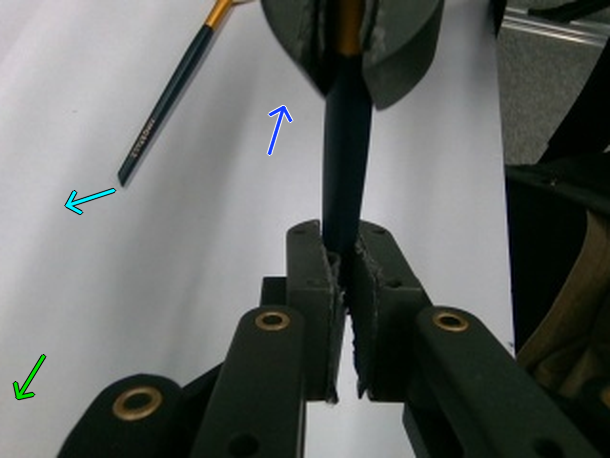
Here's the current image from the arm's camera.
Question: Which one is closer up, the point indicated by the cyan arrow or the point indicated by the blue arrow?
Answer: the point indicated by the cyan arrow

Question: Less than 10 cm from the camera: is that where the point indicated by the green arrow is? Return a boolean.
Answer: false

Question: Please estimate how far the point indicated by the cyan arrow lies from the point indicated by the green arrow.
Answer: 8.5 cm

